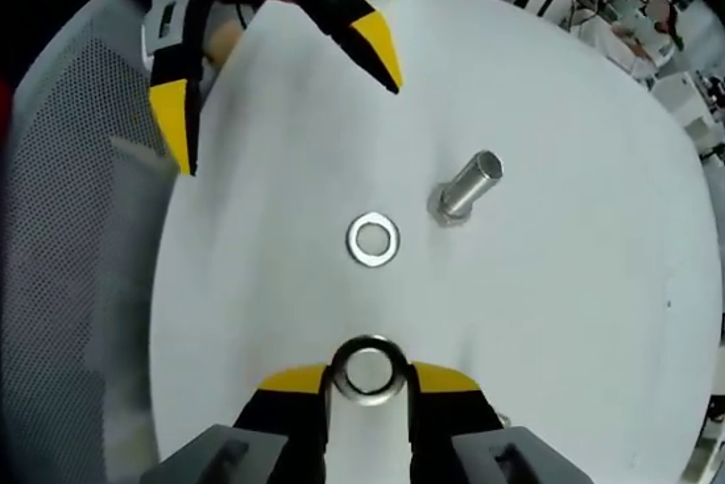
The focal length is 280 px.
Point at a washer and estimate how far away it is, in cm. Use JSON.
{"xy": [376, 218], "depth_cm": 18.8}
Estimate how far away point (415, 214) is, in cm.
19.1
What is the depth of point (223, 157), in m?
0.193
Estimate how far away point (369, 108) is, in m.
0.208
